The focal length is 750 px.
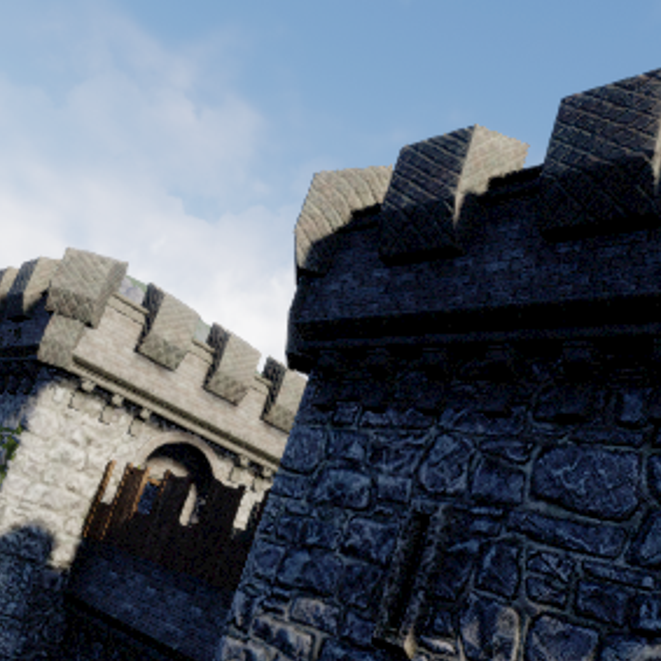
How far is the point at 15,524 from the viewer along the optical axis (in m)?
18.5

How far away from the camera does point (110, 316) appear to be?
20.3m

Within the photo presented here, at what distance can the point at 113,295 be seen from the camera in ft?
67.0

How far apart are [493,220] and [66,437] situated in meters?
13.9

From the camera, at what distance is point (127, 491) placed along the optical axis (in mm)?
19092

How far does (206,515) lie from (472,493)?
8.86 metres

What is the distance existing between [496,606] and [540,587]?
0.55m

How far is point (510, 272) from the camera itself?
9812 mm

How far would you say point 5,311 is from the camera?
75.1 ft

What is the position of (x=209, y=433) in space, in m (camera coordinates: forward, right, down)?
(22.58, -3.81, 3.24)

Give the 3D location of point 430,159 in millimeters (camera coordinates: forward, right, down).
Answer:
(11099, 1365, -2367)

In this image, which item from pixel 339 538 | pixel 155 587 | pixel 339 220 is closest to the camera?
pixel 339 538

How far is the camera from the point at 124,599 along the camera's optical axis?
17.4 metres

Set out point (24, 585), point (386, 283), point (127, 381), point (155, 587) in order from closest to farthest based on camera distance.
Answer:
point (386, 283) → point (155, 587) → point (24, 585) → point (127, 381)

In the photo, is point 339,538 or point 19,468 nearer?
point 339,538

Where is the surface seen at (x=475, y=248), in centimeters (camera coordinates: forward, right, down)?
(1042, 188, -104)

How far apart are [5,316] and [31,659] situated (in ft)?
34.0

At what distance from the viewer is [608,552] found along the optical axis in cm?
780

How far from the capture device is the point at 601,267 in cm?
895

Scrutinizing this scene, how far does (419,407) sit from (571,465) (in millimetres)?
2231

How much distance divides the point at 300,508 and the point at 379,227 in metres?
4.31

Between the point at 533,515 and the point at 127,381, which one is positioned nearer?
the point at 533,515

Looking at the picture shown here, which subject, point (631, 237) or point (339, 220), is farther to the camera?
point (339, 220)
